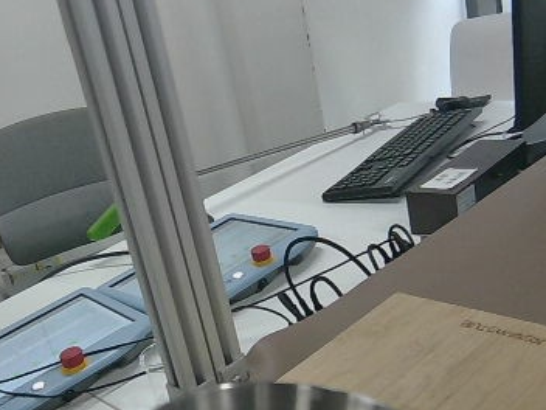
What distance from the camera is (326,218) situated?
1.223 metres

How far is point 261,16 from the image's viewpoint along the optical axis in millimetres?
2526

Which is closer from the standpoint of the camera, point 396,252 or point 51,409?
point 51,409

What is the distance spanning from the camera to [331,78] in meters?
2.572

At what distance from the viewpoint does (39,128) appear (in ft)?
7.286

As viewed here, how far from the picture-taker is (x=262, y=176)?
153.4cm

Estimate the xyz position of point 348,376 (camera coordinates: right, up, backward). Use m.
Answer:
(0.059, -0.135, -0.567)

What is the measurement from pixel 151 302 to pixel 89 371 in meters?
0.342

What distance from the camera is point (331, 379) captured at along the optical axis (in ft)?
1.859

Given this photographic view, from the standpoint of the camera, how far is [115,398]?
0.832 metres

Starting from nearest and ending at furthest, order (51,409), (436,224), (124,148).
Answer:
(124,148)
(51,409)
(436,224)

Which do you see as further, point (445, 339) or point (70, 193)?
point (70, 193)

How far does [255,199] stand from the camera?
139.7 cm

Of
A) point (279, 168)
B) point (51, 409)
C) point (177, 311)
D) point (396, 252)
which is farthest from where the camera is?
point (279, 168)

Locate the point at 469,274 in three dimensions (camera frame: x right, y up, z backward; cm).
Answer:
(19.1, -6.8, -72.0)

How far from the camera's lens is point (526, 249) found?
74.5cm

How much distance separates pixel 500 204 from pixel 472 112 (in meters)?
0.680

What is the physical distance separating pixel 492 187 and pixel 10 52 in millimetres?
1864

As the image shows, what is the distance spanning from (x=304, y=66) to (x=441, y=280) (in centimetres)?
185.9

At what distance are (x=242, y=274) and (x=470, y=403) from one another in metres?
0.539

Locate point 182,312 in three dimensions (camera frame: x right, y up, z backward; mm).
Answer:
(-71, -85, -561)

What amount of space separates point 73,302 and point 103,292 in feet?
0.150

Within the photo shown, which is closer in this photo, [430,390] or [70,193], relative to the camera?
[430,390]
